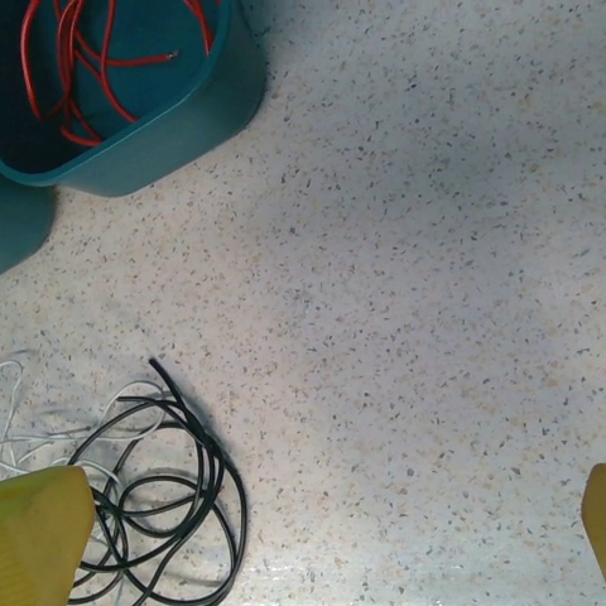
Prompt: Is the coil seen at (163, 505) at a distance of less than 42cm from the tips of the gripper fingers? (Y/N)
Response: Y.

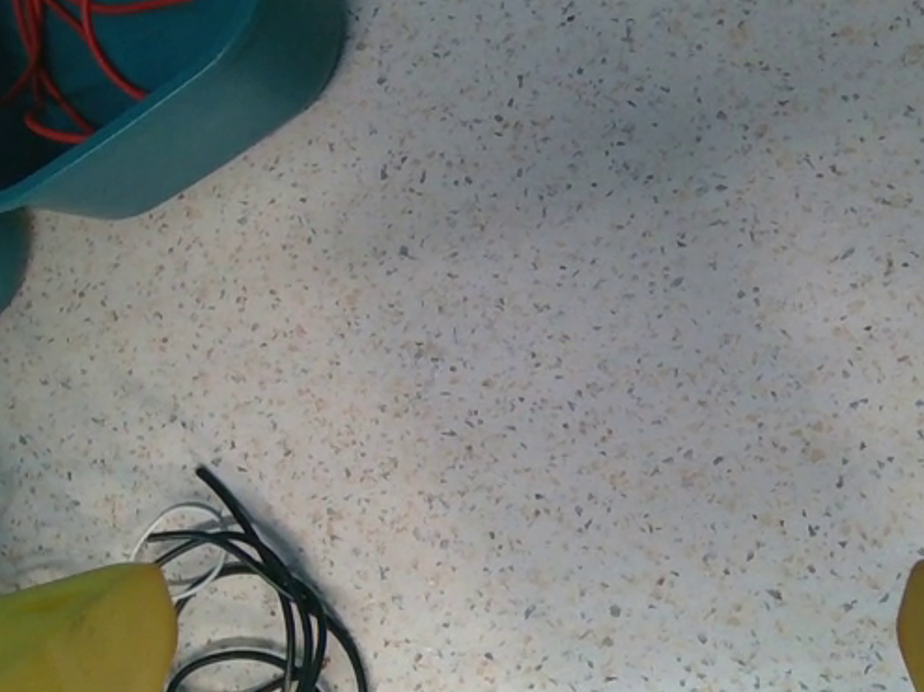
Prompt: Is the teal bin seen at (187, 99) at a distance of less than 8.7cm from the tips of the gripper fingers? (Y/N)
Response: N.

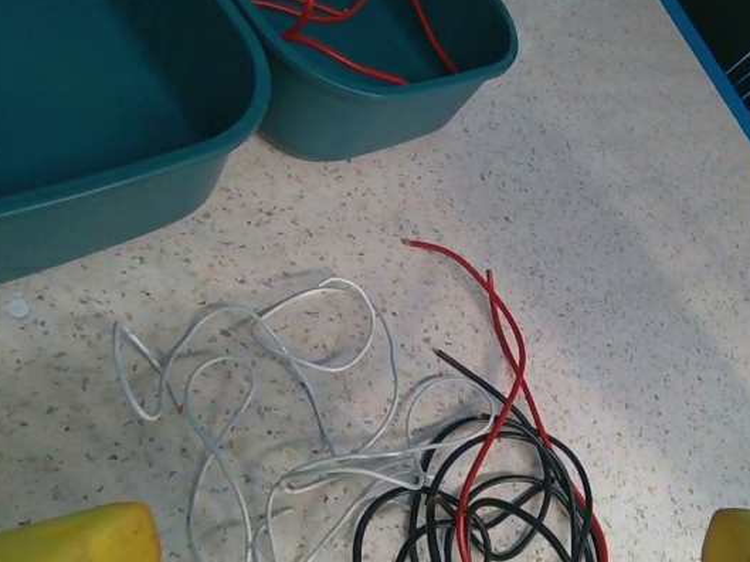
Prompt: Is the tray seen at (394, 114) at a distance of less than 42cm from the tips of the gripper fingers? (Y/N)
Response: Y.

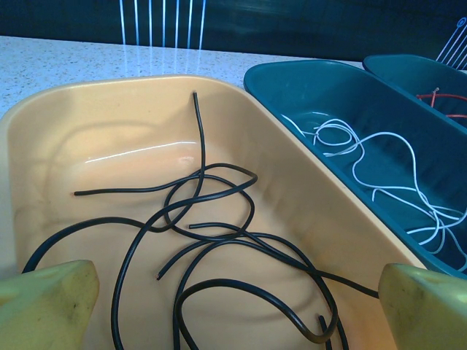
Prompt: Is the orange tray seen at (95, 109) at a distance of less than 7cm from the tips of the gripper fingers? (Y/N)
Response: N.

